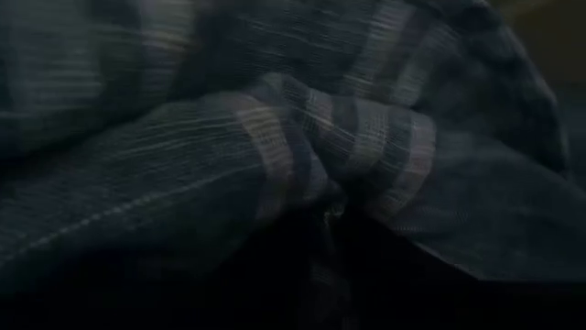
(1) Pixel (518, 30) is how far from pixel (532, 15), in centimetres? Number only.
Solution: 1.7
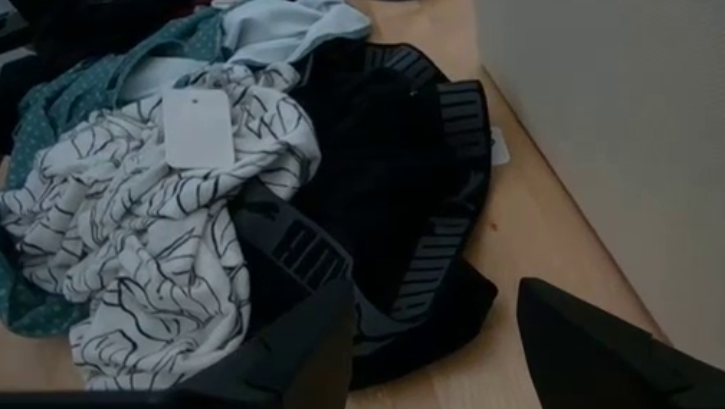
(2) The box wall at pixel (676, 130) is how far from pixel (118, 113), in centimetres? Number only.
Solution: 33.0
